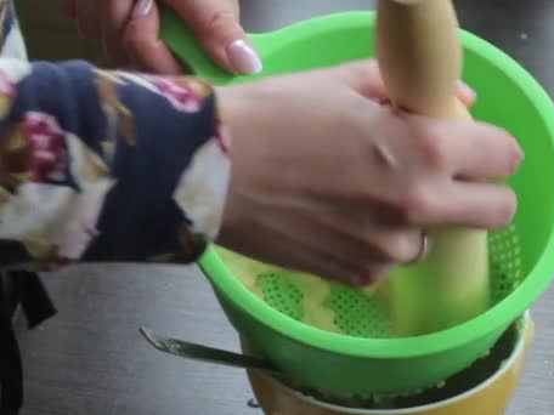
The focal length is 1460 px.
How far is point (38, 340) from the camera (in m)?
0.911
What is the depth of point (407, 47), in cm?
58.7
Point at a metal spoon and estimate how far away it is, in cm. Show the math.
Location: (204, 352)
Endpoints: (139, 330), (280, 371)
Span in the image = sqrt((280 - 139)**2 + (371 - 330)**2) = 147 px
Real span ~ 7.4 cm
Depth = focal length * real span / span in the image = 1460 * 7.4 / 147 = 73.5 cm
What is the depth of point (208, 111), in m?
0.560
